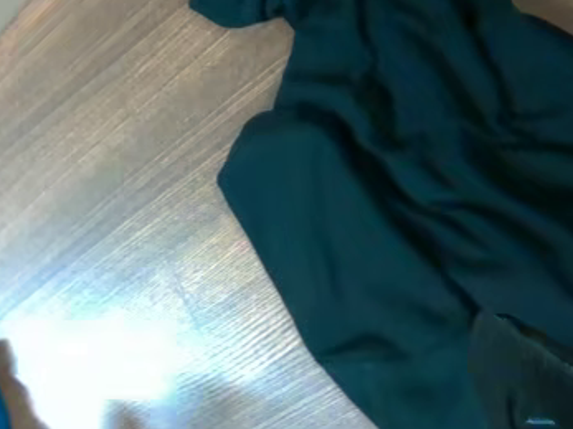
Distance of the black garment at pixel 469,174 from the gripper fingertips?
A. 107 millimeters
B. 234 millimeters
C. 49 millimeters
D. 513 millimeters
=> B.
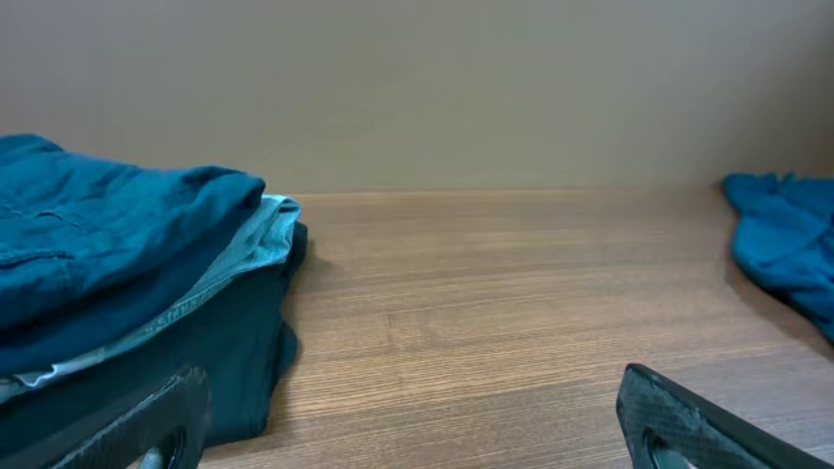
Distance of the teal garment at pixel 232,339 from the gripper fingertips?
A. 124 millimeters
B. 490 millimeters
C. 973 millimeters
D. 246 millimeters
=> D.
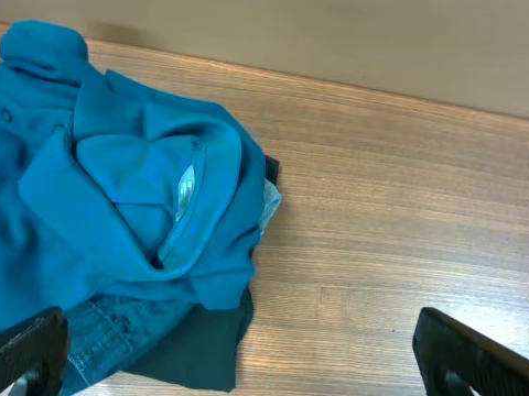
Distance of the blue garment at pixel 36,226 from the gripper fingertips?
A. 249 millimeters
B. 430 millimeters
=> A.
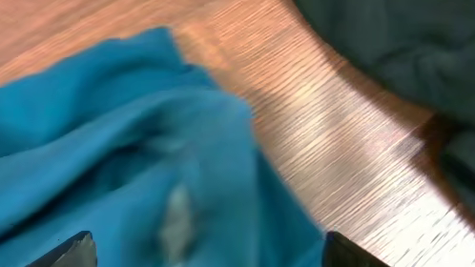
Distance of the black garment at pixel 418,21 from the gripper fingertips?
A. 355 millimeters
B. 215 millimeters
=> B.
